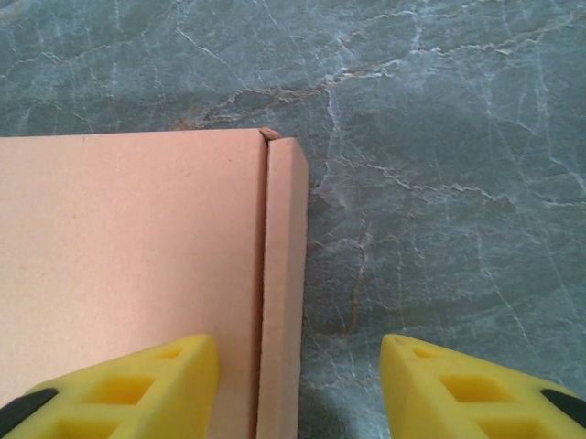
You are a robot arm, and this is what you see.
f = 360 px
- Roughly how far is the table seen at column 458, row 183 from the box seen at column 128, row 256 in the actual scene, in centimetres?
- 10.8 centimetres
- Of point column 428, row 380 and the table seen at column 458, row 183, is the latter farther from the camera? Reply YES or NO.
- YES
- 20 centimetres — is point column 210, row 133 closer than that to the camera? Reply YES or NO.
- YES
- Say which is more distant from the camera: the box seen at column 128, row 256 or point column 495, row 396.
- the box seen at column 128, row 256
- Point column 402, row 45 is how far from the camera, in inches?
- 5.1 inches
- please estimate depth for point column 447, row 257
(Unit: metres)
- 0.120 metres
